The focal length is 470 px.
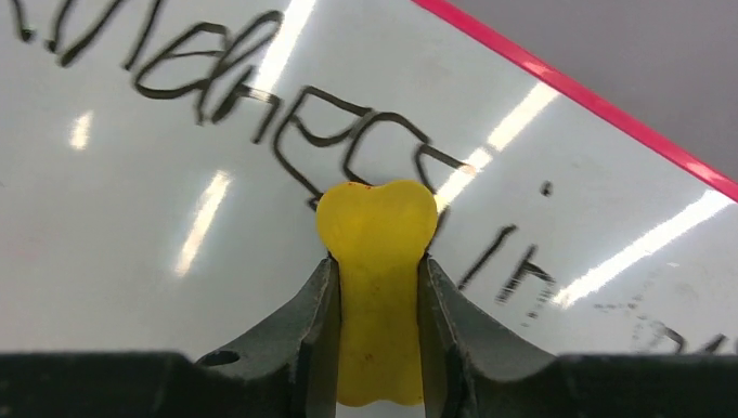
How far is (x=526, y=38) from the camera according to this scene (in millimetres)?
398

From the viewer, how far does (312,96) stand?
0.142 meters

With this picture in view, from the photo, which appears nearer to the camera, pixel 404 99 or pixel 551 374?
pixel 551 374

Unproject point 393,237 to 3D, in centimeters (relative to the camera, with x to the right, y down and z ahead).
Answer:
(0.7, 0.8, 13.7)

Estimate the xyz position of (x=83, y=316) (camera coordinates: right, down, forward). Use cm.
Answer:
(-9.4, 3.6, 15.6)

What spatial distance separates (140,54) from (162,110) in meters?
0.017

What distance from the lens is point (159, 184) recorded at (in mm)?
147

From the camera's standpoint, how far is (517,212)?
146 mm

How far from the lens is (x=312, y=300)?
10.7cm

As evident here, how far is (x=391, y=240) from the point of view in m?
0.137

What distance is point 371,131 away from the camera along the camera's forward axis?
0.145 metres

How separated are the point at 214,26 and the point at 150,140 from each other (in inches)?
1.54

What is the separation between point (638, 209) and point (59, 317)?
191mm

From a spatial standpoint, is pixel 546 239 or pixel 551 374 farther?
pixel 546 239

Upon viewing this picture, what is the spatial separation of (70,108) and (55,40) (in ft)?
0.065

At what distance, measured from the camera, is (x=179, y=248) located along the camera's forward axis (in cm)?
15.2

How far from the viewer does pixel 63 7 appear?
0.139 metres

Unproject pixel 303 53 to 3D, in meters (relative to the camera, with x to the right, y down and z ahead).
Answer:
(-0.019, -0.046, 0.139)

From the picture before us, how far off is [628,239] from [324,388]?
109mm

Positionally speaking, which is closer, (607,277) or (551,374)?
(551,374)

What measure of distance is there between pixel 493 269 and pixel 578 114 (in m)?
0.055
